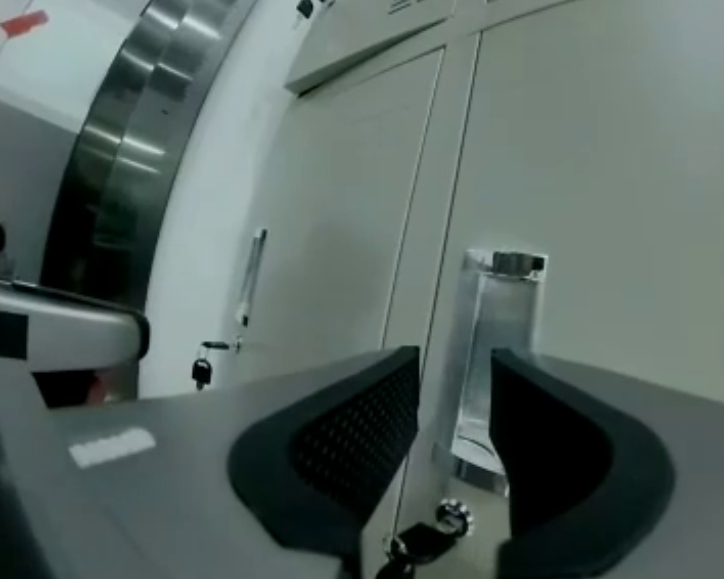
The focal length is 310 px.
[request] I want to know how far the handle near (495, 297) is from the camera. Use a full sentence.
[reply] Looking through the camera, the handle near (495, 297) is about 5.1 inches away.
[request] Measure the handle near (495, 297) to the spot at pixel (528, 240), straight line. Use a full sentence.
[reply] Going straight from the handle near (495, 297) to the spot at pixel (528, 240) covers 1.2 inches.
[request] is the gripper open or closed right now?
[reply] Open
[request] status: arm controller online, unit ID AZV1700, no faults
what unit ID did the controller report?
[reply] AZV1700
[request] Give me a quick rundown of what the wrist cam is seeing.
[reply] The camera is facing pale metal cabinet doors, tilted in the frame, with metal handles and keys hanging from the locks. Two dark gripper fingers come in from the bottom, near one of the handles. A shiny metallic curved surface runs down the left side.
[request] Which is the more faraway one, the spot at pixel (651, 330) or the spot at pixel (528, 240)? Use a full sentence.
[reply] For the spot at pixel (651, 330) versus the spot at pixel (528, 240), the deeper object is the spot at pixel (528, 240).
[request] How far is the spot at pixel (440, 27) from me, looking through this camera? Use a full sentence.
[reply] From the lens, the spot at pixel (440, 27) is about 6.9 inches away.
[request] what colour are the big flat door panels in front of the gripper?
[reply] Pale grey, slightly greenish
